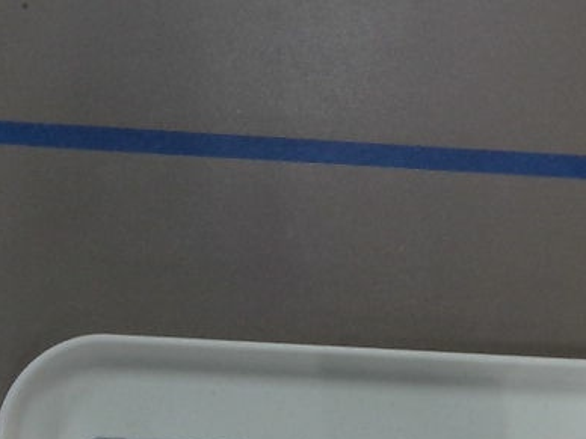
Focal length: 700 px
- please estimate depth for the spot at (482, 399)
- 26 cm
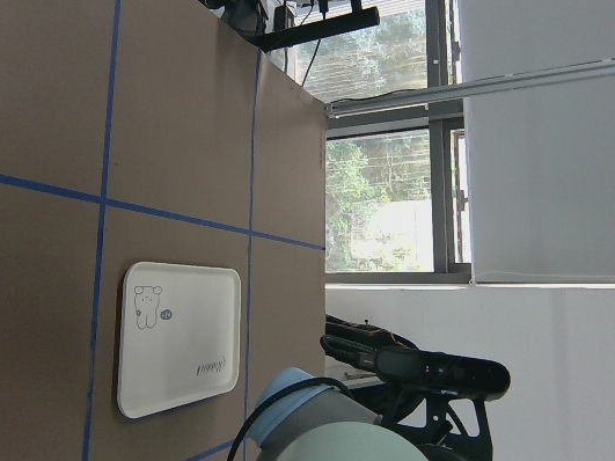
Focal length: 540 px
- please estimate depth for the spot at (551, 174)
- 209 cm
